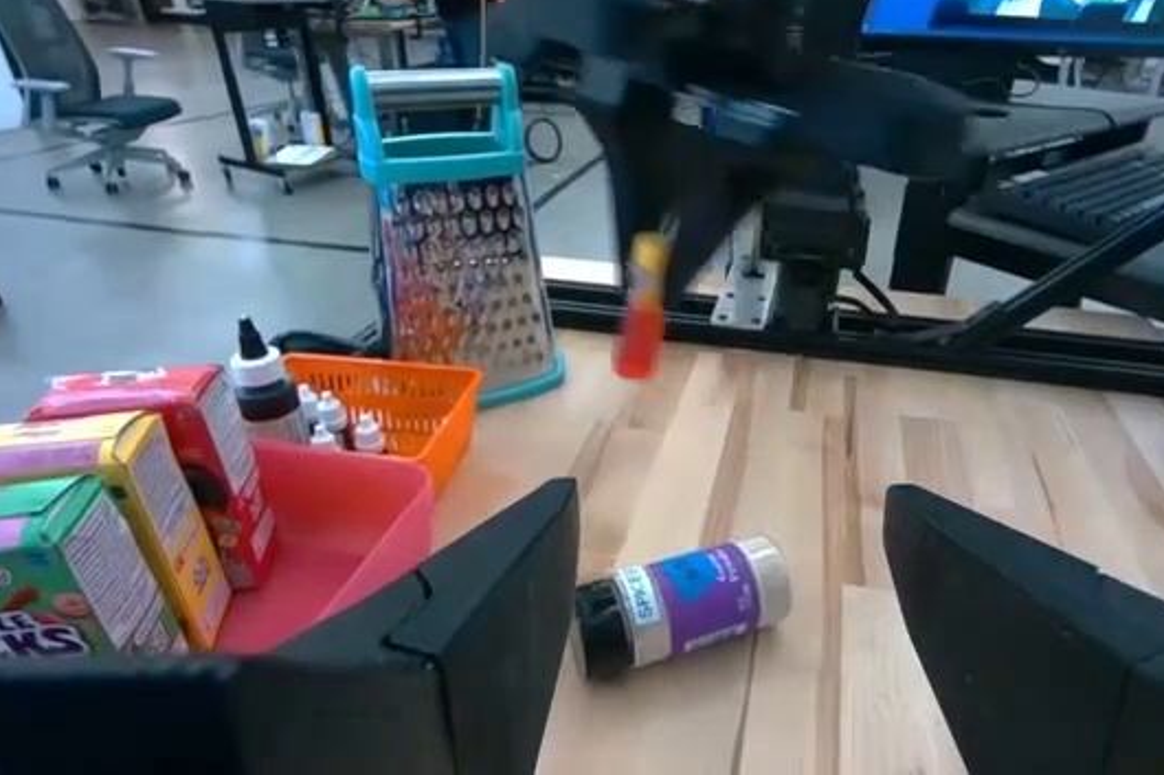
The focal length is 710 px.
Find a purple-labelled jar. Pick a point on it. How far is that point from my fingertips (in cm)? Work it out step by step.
Where the fingertips would meet: at (735, 510), depth ≈ 11.0 cm
Purple-labelled jar: at (679, 600), depth ≈ 34.3 cm
Ahead = object depth - fingertip depth = 34.3 - 11.0 = 23.3 cm
Right of the fingertips ≈ -0.5 cm
Down from the fingertips ≈ 8.4 cm
Total distance = sqrt(ahead^2 + right^2 + down^2) = sqrt(23.3^2 + (-0.5)^2 + 8.4^2) = 24.8 cm
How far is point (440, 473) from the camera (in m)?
0.46
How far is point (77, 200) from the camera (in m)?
3.61
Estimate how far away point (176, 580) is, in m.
0.33
